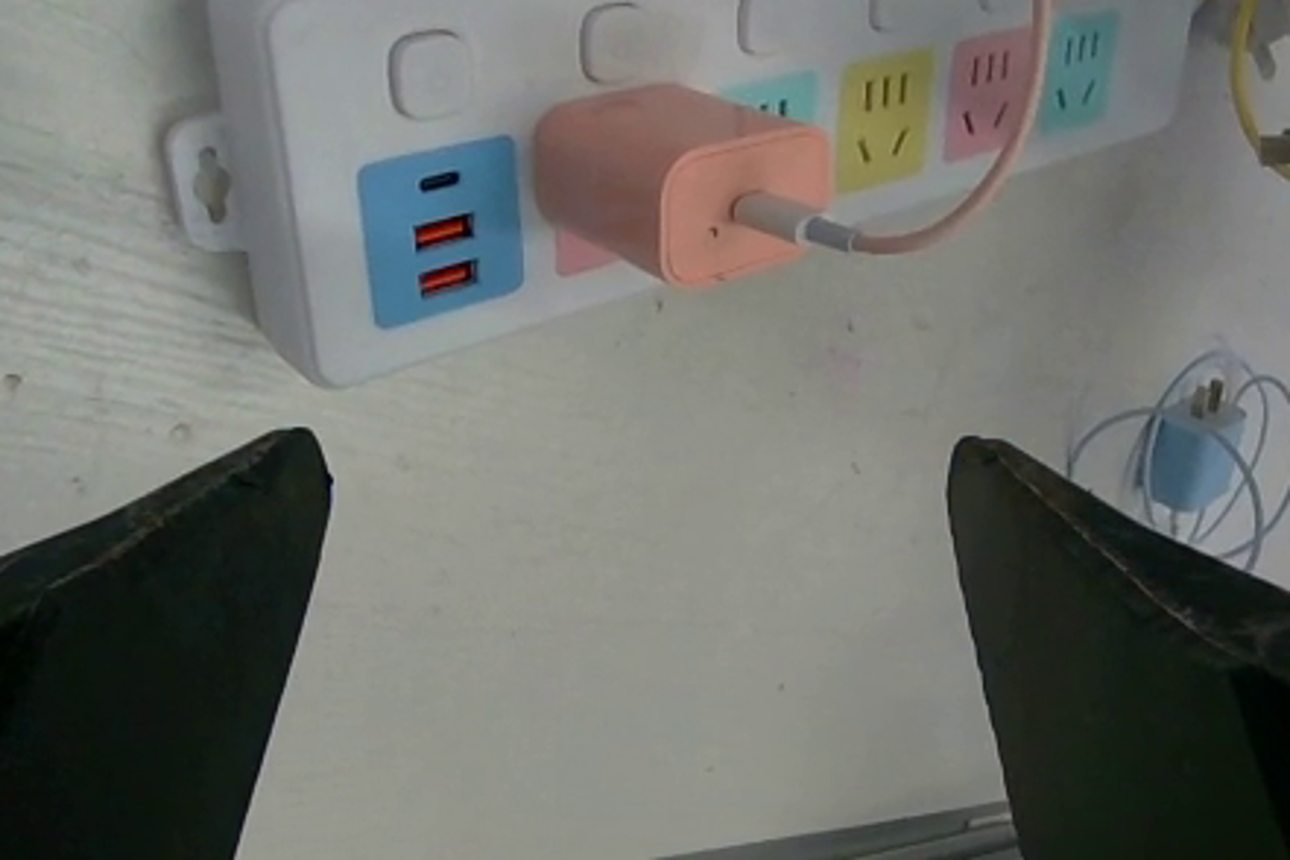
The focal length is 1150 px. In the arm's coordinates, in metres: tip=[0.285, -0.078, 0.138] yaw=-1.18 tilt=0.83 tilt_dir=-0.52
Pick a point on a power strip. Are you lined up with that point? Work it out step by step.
Power strip: at (317, 59)
Where the gripper would land if lowered vertically: (328, 272)
Offset right in the picture: about 0.002 m
Offset up in the picture: about 0.039 m
Picture right, in the arm's axes = (cos(yaw), sin(yaw)) = (cos(-1.18), sin(-1.18)) = (0.381, -0.925)
Picture up, in the arm's axes = (-sin(yaw), cos(yaw)) = (0.925, 0.381)
Move = offset right * picture right + offset up * picture up = 0.002 * (0.381, -0.925) + 0.039 * (0.925, 0.381) = (0.037, 0.013) m
New position = tip + move = (0.285, -0.078) + (0.037, 0.013) = (0.322, -0.065) m
Distance to move = sqrt(0.037^2 + 0.013^2) = 0.039 m
Lined up (within 0.02 m)? 0.039 >= 0.02, so no
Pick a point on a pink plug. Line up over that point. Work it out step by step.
Pink plug: at (668, 185)
Where the gripper would land if lowered vertically: (328, 272)
Offset right in the picture: about 0.046 m
Offset up in the picture: about 0.018 m
Picture right, in the arm's axes = (cos(yaw), sin(yaw)) = (cos(-1.18), sin(-1.18)) = (0.381, -0.925)
Picture up, in the arm's axes = (-sin(yaw), cos(yaw)) = (0.925, 0.381)
Move = offset right * picture right + offset up * picture up = 0.046 * (0.381, -0.925) + 0.018 * (0.925, 0.381) = (0.034, -0.036) m
New position = tip + move = (0.285, -0.078) + (0.034, -0.036) = (0.319, -0.114) m
Distance to move = sqrt(0.034^2 + (-0.036)^2) = 0.050 m
Lined up before moving (within 0.02 m)? 0.050 >= 0.02, so no
